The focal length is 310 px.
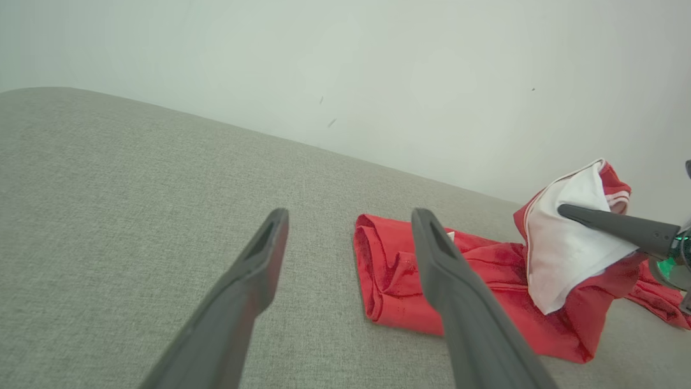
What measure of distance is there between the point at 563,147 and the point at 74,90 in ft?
2.846

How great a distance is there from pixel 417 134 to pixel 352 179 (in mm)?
272

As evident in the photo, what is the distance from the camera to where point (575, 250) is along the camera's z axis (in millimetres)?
247

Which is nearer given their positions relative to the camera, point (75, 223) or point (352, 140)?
point (75, 223)

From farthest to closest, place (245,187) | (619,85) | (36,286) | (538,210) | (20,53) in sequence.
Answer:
(619,85)
(20,53)
(245,187)
(538,210)
(36,286)

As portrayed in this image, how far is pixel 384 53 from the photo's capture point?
1.770ft

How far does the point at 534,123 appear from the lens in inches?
25.29

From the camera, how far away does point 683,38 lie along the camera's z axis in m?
0.589

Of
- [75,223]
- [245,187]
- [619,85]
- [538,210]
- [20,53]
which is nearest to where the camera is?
[75,223]

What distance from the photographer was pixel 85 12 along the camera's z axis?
442 mm

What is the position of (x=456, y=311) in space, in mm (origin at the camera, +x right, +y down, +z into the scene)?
(25, 27, 70)

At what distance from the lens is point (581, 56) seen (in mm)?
586

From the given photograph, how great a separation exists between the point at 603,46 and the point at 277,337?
2.493 feet

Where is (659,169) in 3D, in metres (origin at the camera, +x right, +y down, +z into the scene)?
(0.790, -0.065, 0.747)

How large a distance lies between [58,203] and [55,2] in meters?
0.396

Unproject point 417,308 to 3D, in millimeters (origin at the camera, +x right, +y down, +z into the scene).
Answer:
(55, 86, 229)

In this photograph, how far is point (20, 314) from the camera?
0.161 metres

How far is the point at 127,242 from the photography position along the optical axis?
0.219 meters

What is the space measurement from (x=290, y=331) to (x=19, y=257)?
0.581 feet

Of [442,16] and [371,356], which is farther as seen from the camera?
[442,16]

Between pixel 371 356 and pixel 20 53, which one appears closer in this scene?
pixel 371 356

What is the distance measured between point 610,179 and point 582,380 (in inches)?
7.21

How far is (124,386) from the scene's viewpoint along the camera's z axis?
6.00 inches
